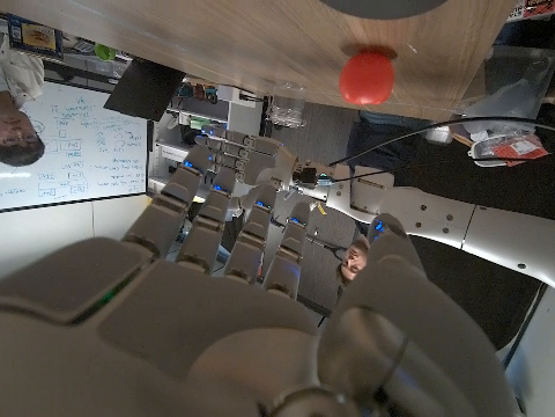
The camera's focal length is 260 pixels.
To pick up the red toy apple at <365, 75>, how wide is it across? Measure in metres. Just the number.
0.061

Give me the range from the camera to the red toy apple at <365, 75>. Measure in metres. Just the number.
0.282

